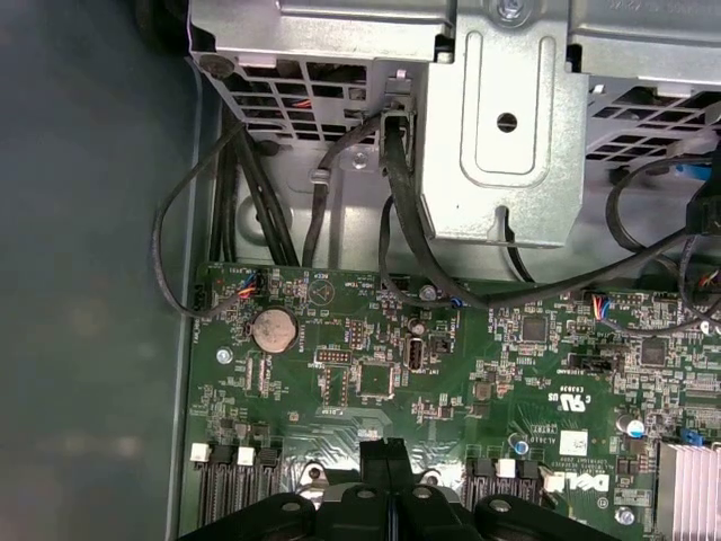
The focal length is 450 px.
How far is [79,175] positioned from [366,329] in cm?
13.1

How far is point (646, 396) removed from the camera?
0.694 feet

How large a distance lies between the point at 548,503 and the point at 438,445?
0.052 metres

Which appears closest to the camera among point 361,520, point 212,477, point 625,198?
point 361,520

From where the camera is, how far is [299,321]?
212mm

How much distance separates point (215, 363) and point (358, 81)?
141mm

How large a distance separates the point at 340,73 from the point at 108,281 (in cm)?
10.3

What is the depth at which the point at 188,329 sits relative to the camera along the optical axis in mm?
211

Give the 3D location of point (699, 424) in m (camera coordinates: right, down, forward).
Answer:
(0.163, 0.071, 0.211)

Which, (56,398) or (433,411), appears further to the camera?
(433,411)

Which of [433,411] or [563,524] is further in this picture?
[433,411]

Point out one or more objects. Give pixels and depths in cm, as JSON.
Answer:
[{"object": "green motherboard", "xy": [473, 373], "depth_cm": 21.2}]

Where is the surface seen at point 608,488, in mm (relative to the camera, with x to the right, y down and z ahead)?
(120, 102, 211)

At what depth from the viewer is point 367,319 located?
0.212 metres

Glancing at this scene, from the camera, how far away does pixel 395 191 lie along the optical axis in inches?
5.61

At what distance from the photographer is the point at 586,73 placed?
0.134 meters

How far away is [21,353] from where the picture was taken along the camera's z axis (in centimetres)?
11.0

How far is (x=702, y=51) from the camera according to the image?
134 mm
